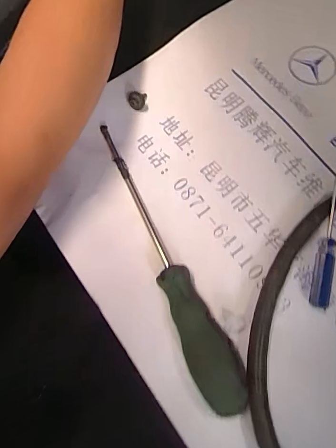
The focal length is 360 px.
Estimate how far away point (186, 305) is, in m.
0.26
